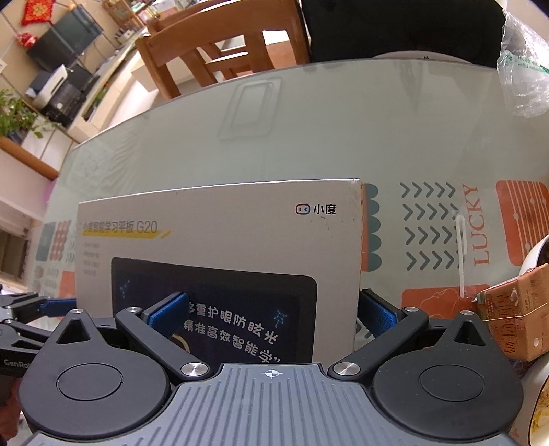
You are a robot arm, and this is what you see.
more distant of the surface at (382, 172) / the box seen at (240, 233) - The surface at (382, 172).
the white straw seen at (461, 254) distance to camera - 206 millimetres.
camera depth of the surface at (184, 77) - 1740 millimetres.
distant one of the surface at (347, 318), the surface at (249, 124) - The surface at (249, 124).
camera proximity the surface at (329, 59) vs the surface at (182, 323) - The surface at (182, 323).
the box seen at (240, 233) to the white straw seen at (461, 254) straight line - 222 millimetres.
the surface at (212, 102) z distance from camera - 396 millimetres.
